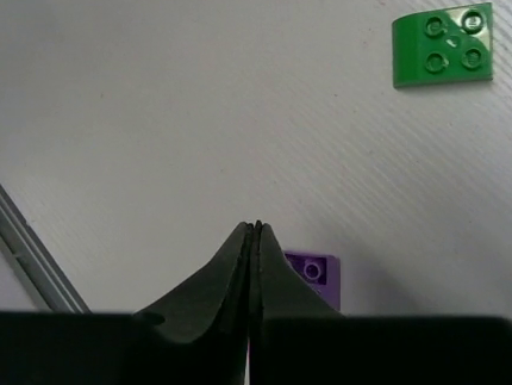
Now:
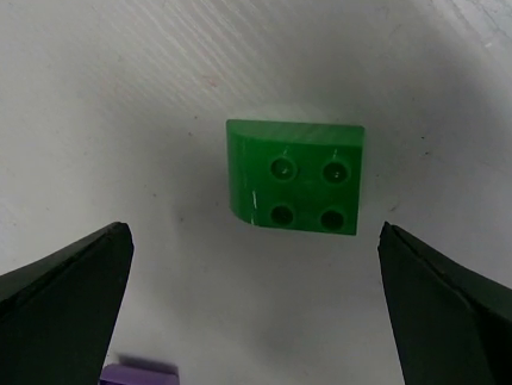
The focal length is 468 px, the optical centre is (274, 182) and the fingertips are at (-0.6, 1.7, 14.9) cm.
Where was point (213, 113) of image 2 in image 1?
[383, 21]
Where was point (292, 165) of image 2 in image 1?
[441, 20]
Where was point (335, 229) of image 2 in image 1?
[475, 68]
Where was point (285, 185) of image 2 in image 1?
[435, 40]
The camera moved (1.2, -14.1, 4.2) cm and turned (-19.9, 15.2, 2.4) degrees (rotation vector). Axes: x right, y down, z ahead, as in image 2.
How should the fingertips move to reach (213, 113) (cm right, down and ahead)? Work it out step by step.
Match in image 1: (383, 21)
Lens distortion: small
Corrected for the turn = (383, 21) rotated by (19.9, -15.2, -2.4) degrees = (253, -191)
Disparity in y = -191 − 113 = -304 px
Pixels from centre = -191 − 182 = -373 px
Depth = (focal length × move down − pixels from centre × move ahead) / disparity = (468 × (-14.1) − (-373) × 4.2) / (-304) = (-6598.8 − (-1566.6)) / (-304) = -5032.2 / (-304) = 16.6 cm
Right of the camera = (x − centre x) × depth / focal length = (213 − 274) × 16.6 / 468 = -2.2 cm
Down from the camera = (y − centre y) × depth / focal length = (113 − 182) × 16.6 / 468 = -2.4 cm
From the fingertips = (right, down, depth) − fingertips = (-2.2, -2.4, 16.6) − (-0.6, 1.7, 14.9) = (-1.6, -4.1, 1.7) cm
If I closed now, would that point be between the fingertips? no
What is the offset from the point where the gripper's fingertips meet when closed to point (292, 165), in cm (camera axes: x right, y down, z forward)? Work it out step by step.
Match in image 1: (441, 20)
Lens distortion: small
Corrected for the turn = (441, 20) rotated by (19.9, -15.2, -2.4) degrees = (318, -185)
Disparity in y = -185 − 165 = -350 px
Pixels from centre = -185 − 182 = -367 px
Depth = (focal length × move down − pixels from centre × move ahead) / disparity = (468 × (-14.1) − (-367) × 4.2) / (-350) = (-6598.8 − (-1541.4)) / (-350) = -5057.4 / (-350) = 14.4 cm
Right of the camera = (x − centre x) × depth / focal length = (292 − 274) × 14.4 / 468 = 0.6 cm
Down from the camera = (y − centre y) × depth / focal length = (165 − 182) × 14.4 / 468 = -0.5 cm
From the fingertips = (right, down, depth) − fingertips = (0.6, -0.5, 14.4) − (-0.6, 1.7, 14.9) = (1.2, -2.2, -0.5) cm
If I closed now, would that point be between the fingertips? maybe
